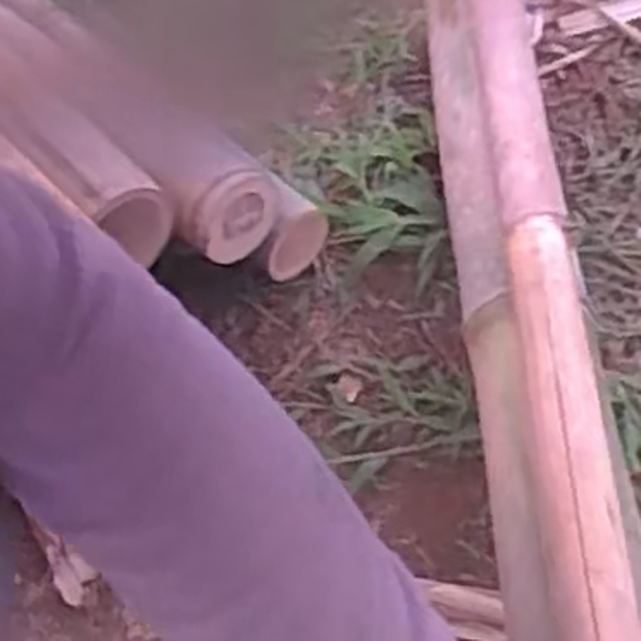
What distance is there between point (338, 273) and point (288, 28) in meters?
0.296

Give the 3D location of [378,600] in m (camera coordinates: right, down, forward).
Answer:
(0.019, 0.094, 0.353)

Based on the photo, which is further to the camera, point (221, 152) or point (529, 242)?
point (221, 152)

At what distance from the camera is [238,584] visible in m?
0.346

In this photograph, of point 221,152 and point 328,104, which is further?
point 328,104

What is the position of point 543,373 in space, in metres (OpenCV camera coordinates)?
(0.126, 0.031, 0.614)

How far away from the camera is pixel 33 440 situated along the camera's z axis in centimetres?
33.9

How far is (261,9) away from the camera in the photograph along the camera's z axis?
104.0 cm

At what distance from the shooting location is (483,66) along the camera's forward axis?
828 mm

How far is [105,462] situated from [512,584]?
1.018 feet

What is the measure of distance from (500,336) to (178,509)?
391 mm

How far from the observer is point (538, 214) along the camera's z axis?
27.41 inches

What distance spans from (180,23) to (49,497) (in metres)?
0.776

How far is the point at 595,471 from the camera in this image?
55.4 centimetres

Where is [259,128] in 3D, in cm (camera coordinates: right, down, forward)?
(-5.5, -16.7, 95.6)

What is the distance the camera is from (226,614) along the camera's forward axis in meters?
0.350

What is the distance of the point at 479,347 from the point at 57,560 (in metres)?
0.316

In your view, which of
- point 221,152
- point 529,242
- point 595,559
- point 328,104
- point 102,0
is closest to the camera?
point 595,559

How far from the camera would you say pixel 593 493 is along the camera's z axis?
54.2 cm

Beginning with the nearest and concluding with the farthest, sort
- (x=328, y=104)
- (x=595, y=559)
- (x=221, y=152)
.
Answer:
(x=595, y=559)
(x=221, y=152)
(x=328, y=104)

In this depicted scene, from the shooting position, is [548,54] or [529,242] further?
[548,54]

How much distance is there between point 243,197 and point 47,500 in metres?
0.409

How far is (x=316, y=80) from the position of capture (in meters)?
0.992
